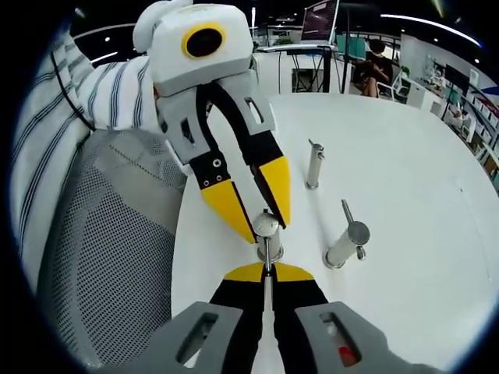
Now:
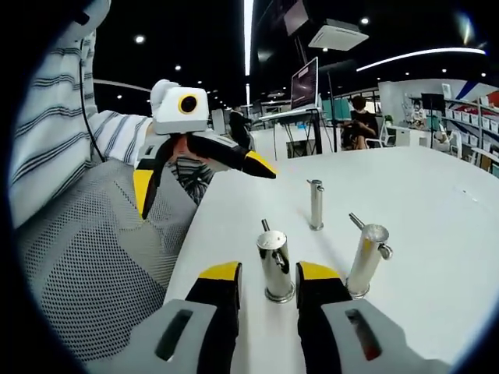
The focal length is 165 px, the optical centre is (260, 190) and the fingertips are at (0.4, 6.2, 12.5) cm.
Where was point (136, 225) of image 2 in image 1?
[137, 178]
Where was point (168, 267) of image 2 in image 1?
[167, 202]
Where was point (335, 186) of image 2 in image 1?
[337, 138]
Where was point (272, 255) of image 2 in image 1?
[263, 239]
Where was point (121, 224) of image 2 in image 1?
[121, 183]
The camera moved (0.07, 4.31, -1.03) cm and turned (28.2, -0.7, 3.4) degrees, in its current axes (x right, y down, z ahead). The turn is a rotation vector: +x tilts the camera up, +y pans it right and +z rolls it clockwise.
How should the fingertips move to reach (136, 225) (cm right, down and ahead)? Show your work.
Same point in image 1: (137, 178)
Lens distortion: too large to triangulate
Depth ≈ 18.8 cm
Right of the camera ≈ -18.1 cm
Down from the camera ≈ 5.1 cm
Offset = (right, down, depth) - fingertips = (-18.1, 5.1, 18.8) - (0.4, 6.2, 12.5) = (-18.5, -1.1, 6.3) cm
Would closing now pinch that exact spot? no
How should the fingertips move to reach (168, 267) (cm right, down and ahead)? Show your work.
Same point in image 1: (167, 202)
Lens distortion: too large to triangulate
Depth ≈ 19.2 cm
Right of the camera ≈ -13.3 cm
Down from the camera ≈ 11.0 cm
Offset = (right, down, depth) - fingertips = (-13.3, 11.0, 19.2) - (0.4, 6.2, 12.5) = (-13.7, 4.8, 6.7) cm
Would closing now pinch that exact spot? no
